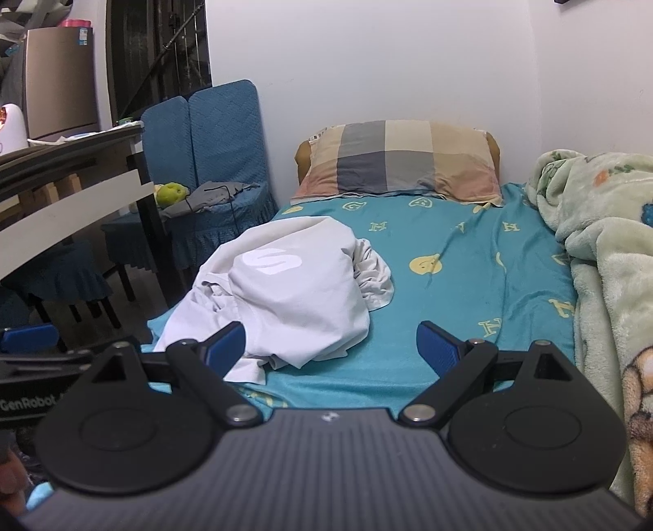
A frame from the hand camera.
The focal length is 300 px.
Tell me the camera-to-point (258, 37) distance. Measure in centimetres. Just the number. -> 115.0
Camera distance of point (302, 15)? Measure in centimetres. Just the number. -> 107.2
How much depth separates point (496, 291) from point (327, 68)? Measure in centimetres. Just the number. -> 71.7
